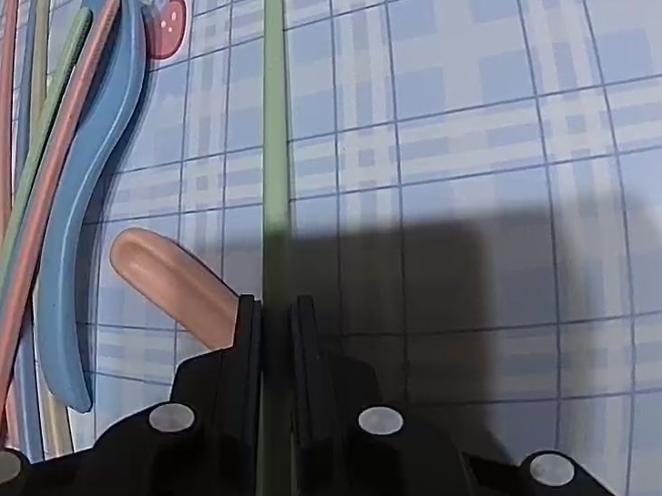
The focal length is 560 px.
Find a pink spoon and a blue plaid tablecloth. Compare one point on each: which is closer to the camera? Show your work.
Pink spoon: at (176, 279), depth ~ 14.4 cm
Blue plaid tablecloth: at (593, 15), depth ~ 11.2 cm
Depths: 11.2 < 14.4
Closer to the camera: blue plaid tablecloth
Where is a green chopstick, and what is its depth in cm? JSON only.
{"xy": [272, 70], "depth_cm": 15.7}
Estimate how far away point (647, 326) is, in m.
0.09
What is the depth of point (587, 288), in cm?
10.1
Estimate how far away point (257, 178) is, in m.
0.15
